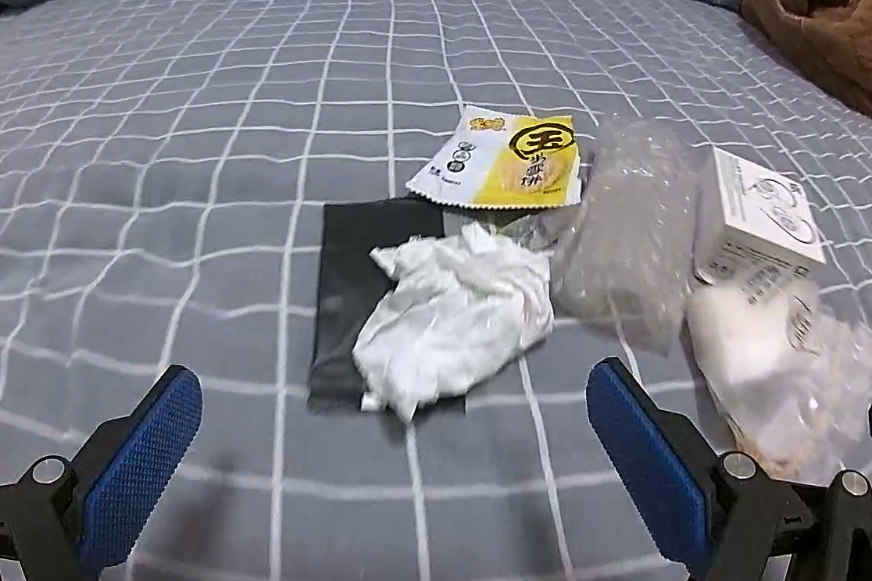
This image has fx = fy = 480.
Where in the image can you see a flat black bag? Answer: (342, 258)
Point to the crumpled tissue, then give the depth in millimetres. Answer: (459, 305), 180 mm
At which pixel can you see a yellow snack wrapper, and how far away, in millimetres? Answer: (506, 165), 260 mm
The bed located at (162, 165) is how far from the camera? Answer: around 265 mm
